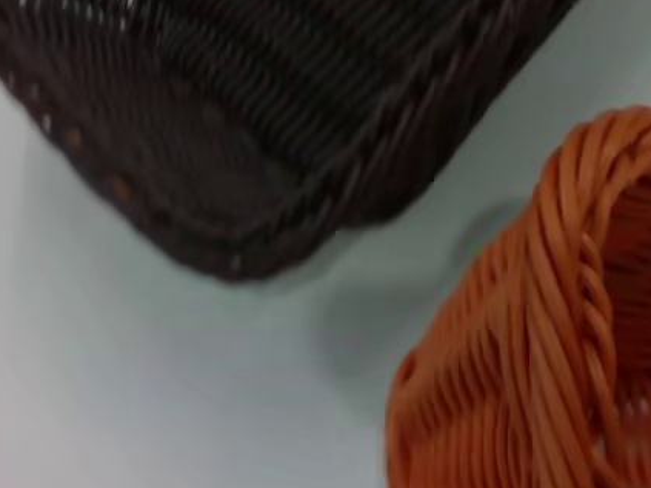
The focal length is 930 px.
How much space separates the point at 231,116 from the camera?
0.45 metres

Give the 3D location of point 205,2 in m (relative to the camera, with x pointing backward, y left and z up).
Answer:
(-0.466, 0.060, 0.121)

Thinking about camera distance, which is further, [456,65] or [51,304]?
[51,304]

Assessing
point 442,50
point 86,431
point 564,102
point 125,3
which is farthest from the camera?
point 125,3

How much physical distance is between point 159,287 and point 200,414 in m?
0.06

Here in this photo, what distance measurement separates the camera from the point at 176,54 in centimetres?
47.0

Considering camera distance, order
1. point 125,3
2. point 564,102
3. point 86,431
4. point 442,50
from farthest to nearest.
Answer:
point 125,3, point 86,431, point 564,102, point 442,50

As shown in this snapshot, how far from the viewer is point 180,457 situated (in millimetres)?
383

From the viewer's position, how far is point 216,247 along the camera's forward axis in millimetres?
327

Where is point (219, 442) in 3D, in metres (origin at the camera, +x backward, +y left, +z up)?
(-0.378, 0.042, -0.079)

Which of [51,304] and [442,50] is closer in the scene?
[442,50]

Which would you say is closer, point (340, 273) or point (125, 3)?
point (340, 273)

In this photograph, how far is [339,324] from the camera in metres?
0.37

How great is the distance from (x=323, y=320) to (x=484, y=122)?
0.326ft

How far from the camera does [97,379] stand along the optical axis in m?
0.40

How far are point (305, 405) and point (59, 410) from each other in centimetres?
11.4

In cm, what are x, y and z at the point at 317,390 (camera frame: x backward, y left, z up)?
(-36.8, 0.3, -5.7)

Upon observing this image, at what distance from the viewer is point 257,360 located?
14.85 inches

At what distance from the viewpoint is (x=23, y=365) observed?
0.42 meters

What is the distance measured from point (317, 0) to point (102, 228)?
144 millimetres

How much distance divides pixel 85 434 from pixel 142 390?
33mm

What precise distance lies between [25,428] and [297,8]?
0.742ft

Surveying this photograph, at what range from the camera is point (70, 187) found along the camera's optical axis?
16.66 inches
